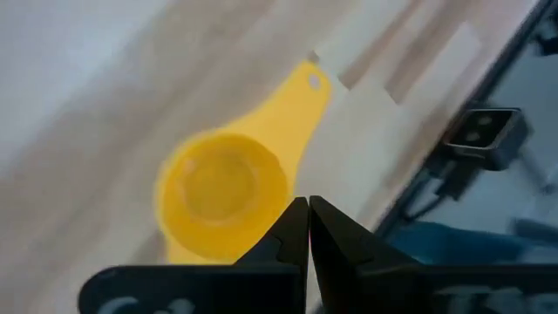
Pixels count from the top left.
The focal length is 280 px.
How far is pixel x=400, y=26 from me, looking through this camera?
Answer: About 9 inches.
Which is closest to the camera between pixel x=486, y=16 and pixel x=146, y=58?
Answer: Pixel x=146, y=58.
What distance separates pixel x=486, y=16 from the yellow cup @ x=228, y=189?
Answer: About 11 inches.
Which lies at the greater depth: the yellow cup @ x=228, y=189 or pixel x=397, y=142?
Answer: Pixel x=397, y=142.
What distance separates pixel x=103, y=197 from the camera?
Answer: About 7 inches.
Compute the depth of pixel x=175, y=83 in camera coordinates.
Answer: About 7 inches.
Give the depth of pixel x=237, y=118 relative to the camera.
Answer: About 8 inches.
